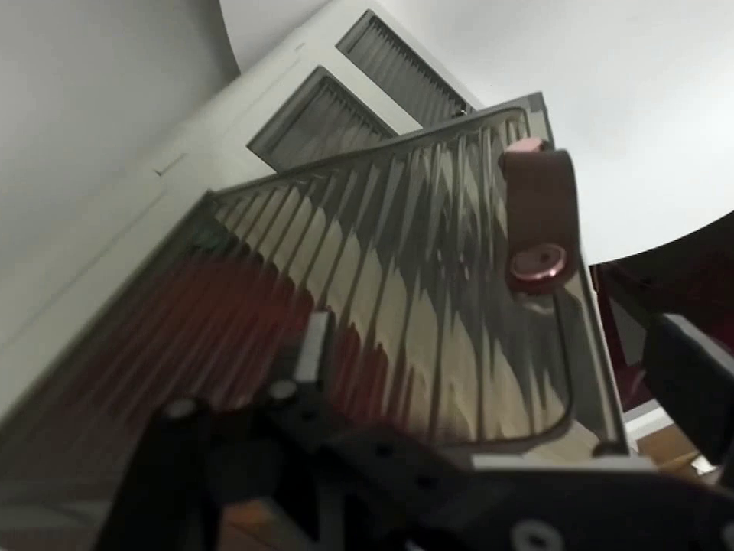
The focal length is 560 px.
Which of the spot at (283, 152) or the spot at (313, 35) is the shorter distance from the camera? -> The spot at (283, 152).
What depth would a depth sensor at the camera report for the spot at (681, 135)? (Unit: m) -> Roughly 0.779 meters.
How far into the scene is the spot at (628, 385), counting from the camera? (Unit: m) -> Roughly 1.031 meters.
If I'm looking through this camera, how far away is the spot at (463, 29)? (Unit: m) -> Roughly 0.767 meters.
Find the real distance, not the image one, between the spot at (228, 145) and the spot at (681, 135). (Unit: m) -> Roughly 0.675 meters.
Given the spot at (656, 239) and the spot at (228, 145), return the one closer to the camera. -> The spot at (228, 145).
